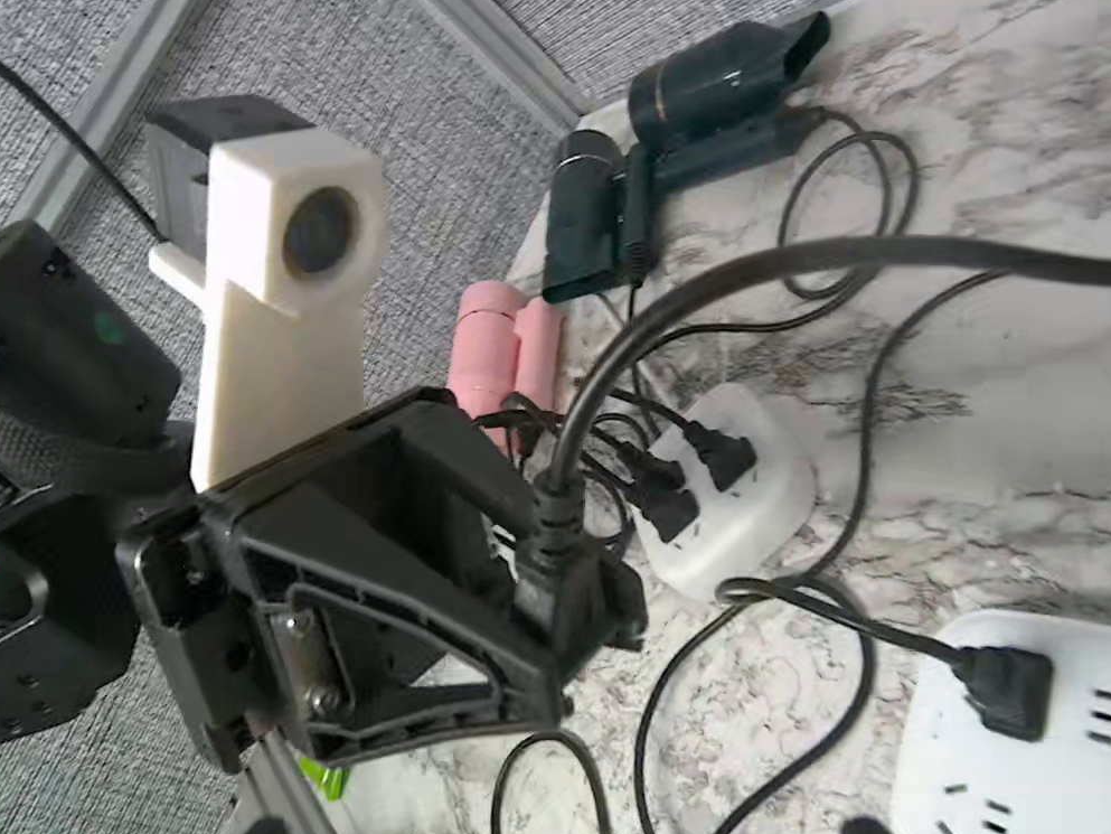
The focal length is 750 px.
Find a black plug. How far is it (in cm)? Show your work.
Location: (1003, 674)
Edge pixels: (993, 732), (1004, 647)
Size in the image = √((1004 − 993)² + (732 − 647)²) = 86 px
True size ≈ 2.8 cm
Depth = focal length × true size ÷ size in the image = 750 × 2.8 ÷ 86 = 24.4 cm
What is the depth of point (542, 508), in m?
0.148
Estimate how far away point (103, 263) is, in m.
0.683
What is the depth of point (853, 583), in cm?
36.0
